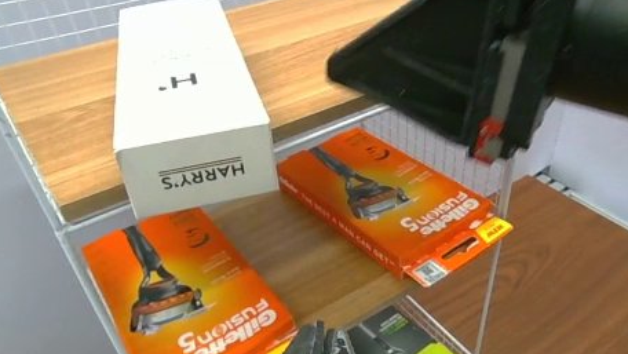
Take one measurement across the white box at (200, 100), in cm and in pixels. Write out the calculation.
Actual span ~ 5.4 cm
Edge pixels: (115, 117), (256, 89)
Apparent span = sqrt((256 - 115)**2 + (117 - 89)**2) = 144 px
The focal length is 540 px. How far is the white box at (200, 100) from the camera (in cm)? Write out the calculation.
Distance from the camera = focal length * actual span / apparent span = 540 * 5.4 / 144 = 20.2 cm
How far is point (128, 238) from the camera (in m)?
0.43
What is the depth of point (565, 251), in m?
0.79
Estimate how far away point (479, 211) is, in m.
0.43
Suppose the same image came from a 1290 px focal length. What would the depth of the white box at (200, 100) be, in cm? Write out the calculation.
Distance from the camera = focal length * actual span / apparent span = 1290 * 5.4 / 144 = 48.4 cm
